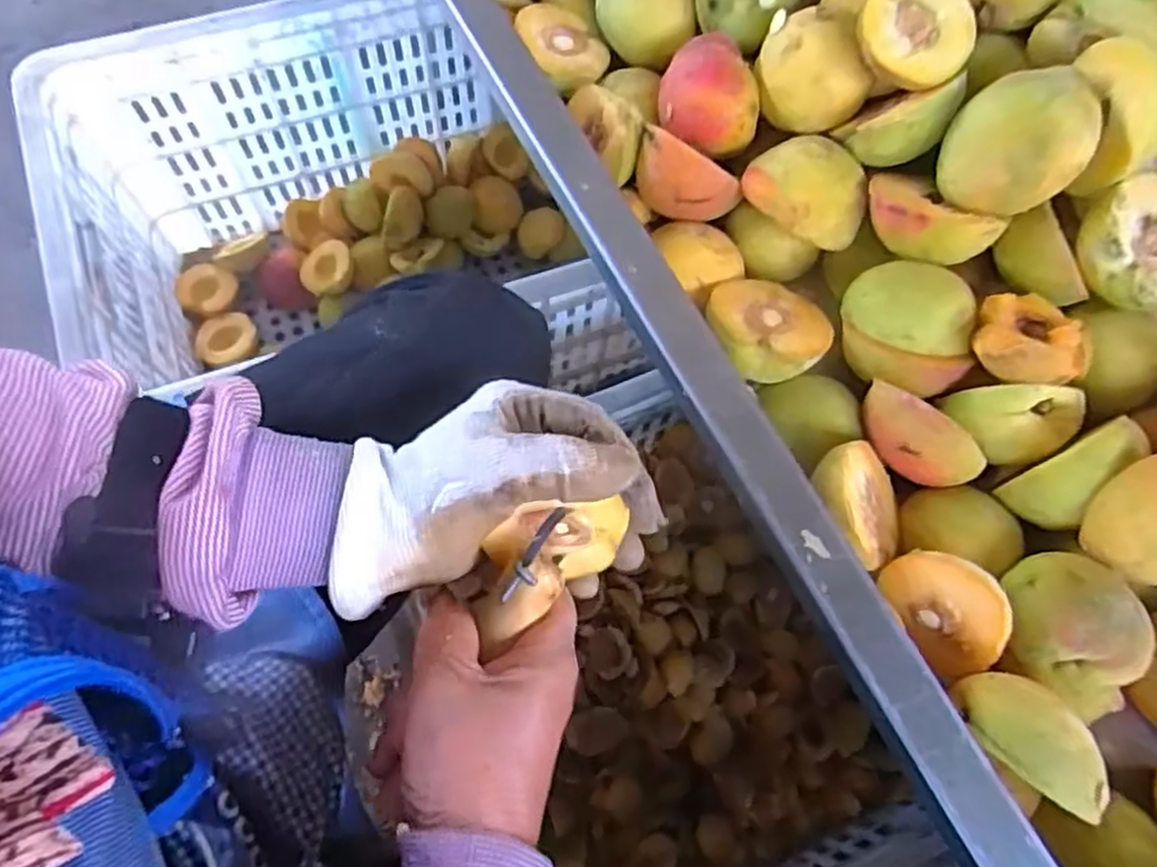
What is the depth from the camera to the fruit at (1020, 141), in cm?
35.5
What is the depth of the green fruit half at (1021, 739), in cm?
29.6
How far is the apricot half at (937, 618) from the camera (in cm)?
33.7
